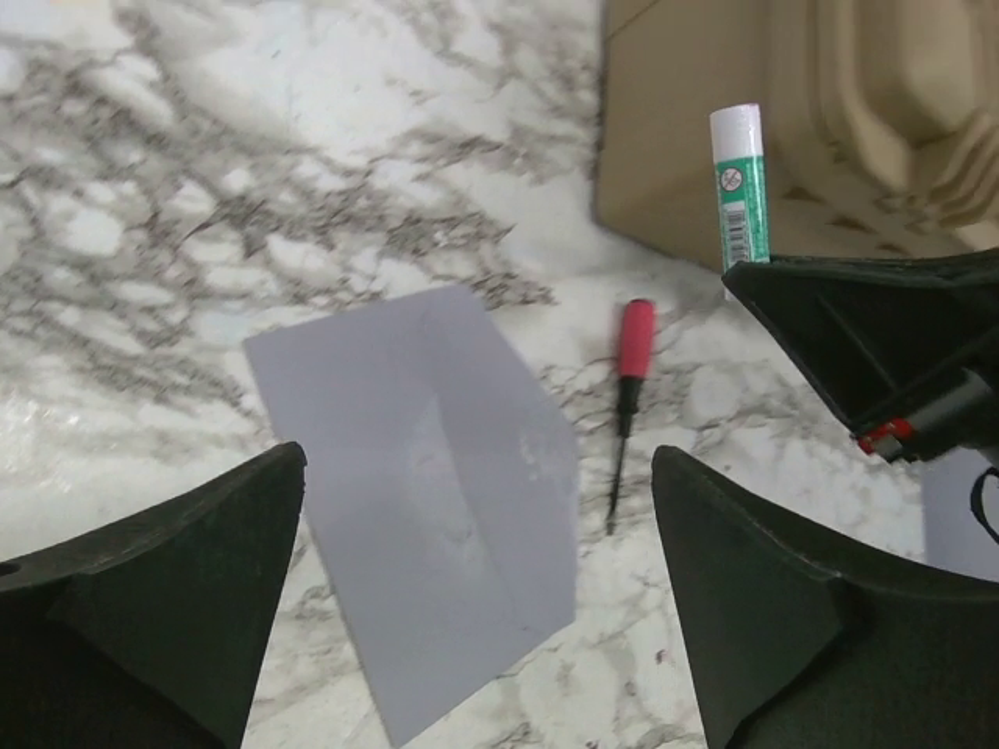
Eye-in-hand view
the green-and-white glue stick @ (737, 131) span across:
1.9 centimetres
the green-and-white glue stick @ (737, 131) real-world length:
6.5 centimetres
nearer the camera, the red-handled screwdriver @ (640, 311) or the green-and-white glue stick @ (737, 131):
the green-and-white glue stick
